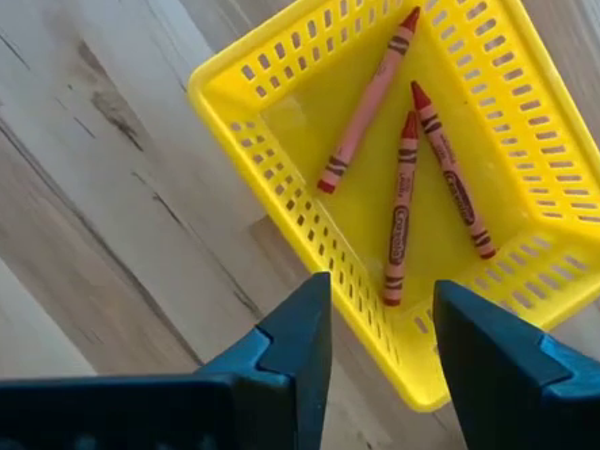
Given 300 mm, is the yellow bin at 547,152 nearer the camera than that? Yep.
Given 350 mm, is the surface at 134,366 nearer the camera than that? Yep.
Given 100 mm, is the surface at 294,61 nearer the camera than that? Nope.
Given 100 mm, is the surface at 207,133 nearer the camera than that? Nope.
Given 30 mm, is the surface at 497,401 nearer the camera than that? Nope.
